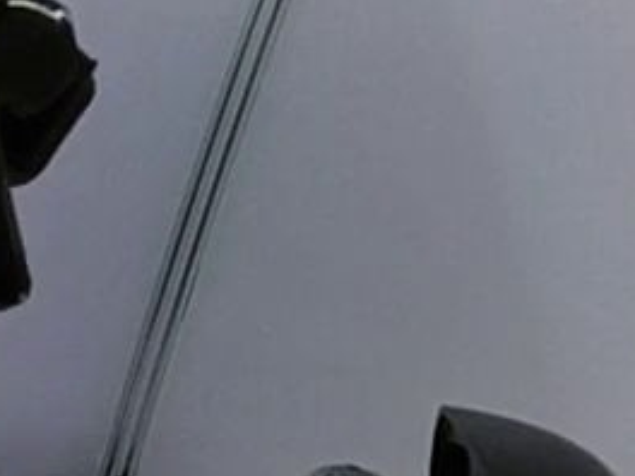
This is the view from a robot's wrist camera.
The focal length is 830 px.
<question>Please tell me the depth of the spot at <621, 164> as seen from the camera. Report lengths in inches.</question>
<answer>26.8</answer>
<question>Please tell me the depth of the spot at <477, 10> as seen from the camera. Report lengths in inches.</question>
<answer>31.8</answer>
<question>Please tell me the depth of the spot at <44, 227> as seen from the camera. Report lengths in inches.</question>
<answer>32.7</answer>
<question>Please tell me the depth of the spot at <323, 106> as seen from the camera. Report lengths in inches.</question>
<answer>35.6</answer>
